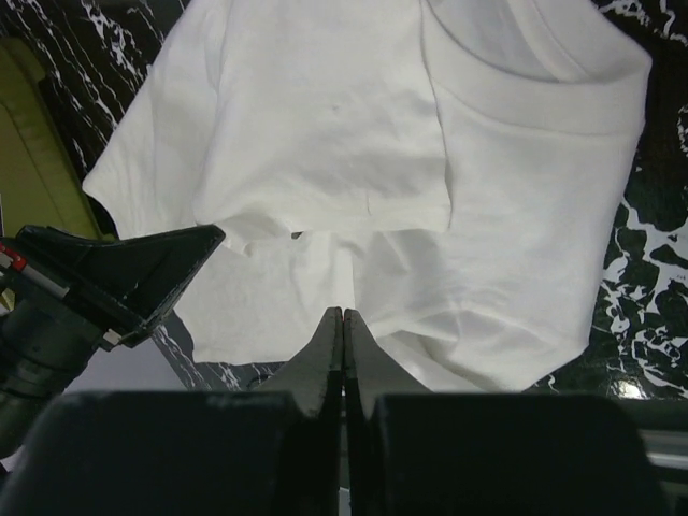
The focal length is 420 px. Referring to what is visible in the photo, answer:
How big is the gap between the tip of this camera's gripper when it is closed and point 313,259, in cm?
23.4

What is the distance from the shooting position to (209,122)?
0.376m

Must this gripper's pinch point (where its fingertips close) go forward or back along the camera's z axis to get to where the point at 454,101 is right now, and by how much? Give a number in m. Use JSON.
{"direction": "forward", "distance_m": 0.082}

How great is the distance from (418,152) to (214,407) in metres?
0.247

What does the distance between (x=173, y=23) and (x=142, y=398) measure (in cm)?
40.2

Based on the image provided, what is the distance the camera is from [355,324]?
0.127 m

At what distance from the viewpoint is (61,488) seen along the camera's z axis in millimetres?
30

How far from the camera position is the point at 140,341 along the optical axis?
0.289 m

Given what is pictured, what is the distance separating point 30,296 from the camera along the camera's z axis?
253 mm

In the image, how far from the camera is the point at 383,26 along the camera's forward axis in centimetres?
23.4

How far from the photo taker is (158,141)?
0.444 meters

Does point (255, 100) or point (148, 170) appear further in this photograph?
point (148, 170)

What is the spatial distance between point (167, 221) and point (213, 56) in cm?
26.3

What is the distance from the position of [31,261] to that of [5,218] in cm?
39.5

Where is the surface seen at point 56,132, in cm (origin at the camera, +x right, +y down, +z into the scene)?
(-40.6, -18.0, 57.8)

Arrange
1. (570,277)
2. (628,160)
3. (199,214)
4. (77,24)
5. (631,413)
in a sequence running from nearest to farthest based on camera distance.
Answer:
1. (628,160)
2. (570,277)
3. (631,413)
4. (199,214)
5. (77,24)

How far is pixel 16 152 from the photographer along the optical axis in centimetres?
54.1

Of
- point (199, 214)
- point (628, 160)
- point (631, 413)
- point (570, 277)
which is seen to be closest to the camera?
point (628, 160)

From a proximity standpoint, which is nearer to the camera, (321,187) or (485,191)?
(485,191)

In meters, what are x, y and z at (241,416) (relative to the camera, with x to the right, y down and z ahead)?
(-0.008, 0.012, 0.033)

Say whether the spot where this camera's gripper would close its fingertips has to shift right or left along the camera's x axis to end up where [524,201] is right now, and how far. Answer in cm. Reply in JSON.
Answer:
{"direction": "right", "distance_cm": 10.0}

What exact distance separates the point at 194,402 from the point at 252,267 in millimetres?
434

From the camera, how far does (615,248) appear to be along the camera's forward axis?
22.0 cm

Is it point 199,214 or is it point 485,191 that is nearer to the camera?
point 485,191

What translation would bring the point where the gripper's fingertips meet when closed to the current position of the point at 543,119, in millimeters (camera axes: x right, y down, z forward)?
(100, -91, 60)

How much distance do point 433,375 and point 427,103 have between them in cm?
19.8

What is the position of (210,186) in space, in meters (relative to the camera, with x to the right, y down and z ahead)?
(-0.098, -0.054, 0.296)
